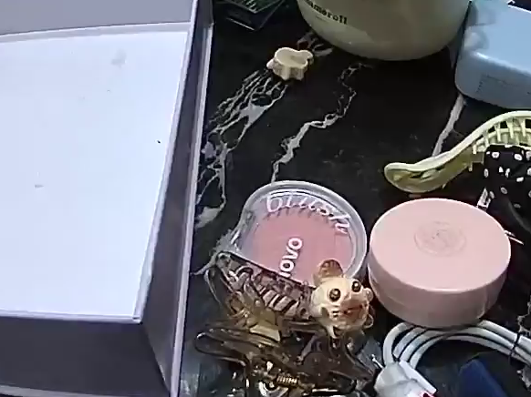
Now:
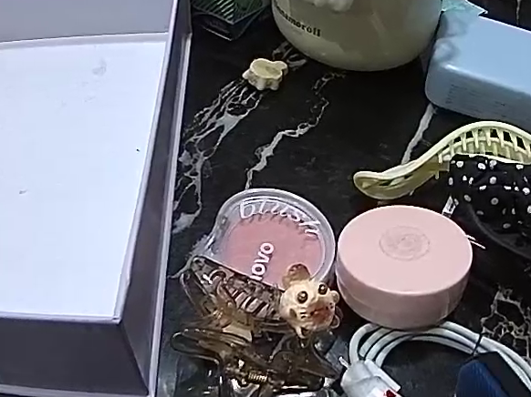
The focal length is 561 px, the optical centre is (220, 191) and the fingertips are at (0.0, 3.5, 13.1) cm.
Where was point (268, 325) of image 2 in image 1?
[297, 324]
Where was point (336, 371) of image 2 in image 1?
[369, 373]
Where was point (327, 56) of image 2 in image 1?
[355, 45]
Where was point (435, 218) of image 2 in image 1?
[471, 212]
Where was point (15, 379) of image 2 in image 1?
[28, 381]
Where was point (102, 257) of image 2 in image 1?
[122, 254]
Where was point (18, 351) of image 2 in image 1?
[33, 351]
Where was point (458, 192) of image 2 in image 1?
[494, 184]
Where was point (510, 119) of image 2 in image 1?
out of view
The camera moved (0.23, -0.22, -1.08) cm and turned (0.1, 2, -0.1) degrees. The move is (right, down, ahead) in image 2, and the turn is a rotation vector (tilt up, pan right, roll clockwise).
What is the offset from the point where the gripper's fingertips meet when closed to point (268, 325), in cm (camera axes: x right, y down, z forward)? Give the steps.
Same point in image 1: (297, 324)
Lens distortion: small
With the camera's turn undone = (297, 324) rotated by (-0.1, -2, 0.1) degrees = (277, 325)
Parallax in x = 277 - 268 = 9 px, too small to triangulate
Depth: about 18.4 cm
Right of the camera = (x - centre x) * depth / focal length = (268 - 220) * 18.4 / 561 = 1.6 cm
Down from the camera = (y - centre y) * depth / focal length = (325 - 191) * 18.4 / 561 = 4.4 cm
Offset = (right, down, depth) - fingertips = (1.6, 4.4, 18.4) - (0.0, 3.5, 13.1) = (1.6, 0.9, 5.3) cm
If I closed now, would that point be between the fingertips? no
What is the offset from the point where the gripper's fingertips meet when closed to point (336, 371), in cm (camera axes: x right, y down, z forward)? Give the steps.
Same point in image 1: (369, 373)
Lens distortion: too large to triangulate
Depth: about 18.0 cm
Right of the camera: about 3.9 cm
Down from the camera: about 6.1 cm
Offset = (right, down, depth) - fingertips = (3.9, 6.1, 18.0) - (0.0, 3.5, 13.1) = (3.9, 2.6, 4.9) cm
If I closed now, would that point be between the fingertips? no
